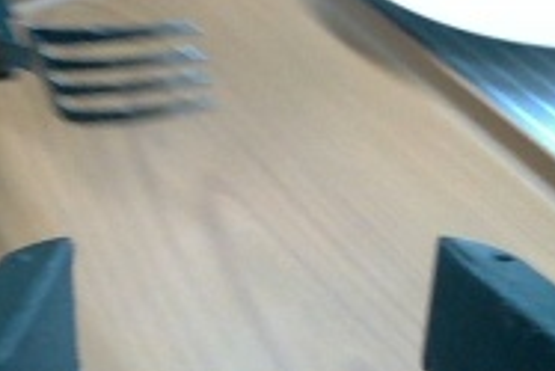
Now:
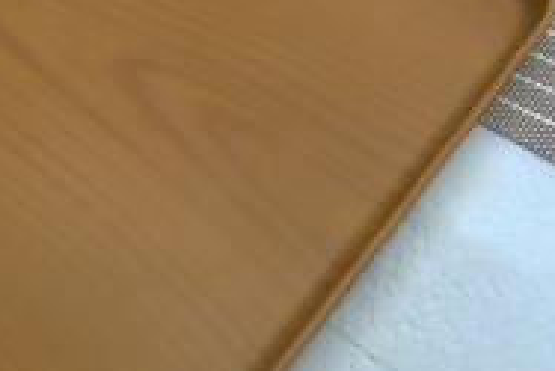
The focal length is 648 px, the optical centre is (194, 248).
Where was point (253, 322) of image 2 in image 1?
out of view
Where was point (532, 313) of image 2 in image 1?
out of view
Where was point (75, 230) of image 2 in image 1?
out of view
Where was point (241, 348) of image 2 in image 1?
out of view
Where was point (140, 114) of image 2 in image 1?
out of view
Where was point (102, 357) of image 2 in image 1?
out of view
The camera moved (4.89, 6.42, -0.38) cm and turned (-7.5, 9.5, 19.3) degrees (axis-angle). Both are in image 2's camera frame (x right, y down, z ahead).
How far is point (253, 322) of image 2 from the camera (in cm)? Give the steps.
Same point in image 1: out of view, so can't triangulate
Depth ≈ 18.1 cm
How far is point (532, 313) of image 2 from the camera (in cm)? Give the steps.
Same point in image 1: out of view, so can't triangulate
Depth ≈ 18.1 cm
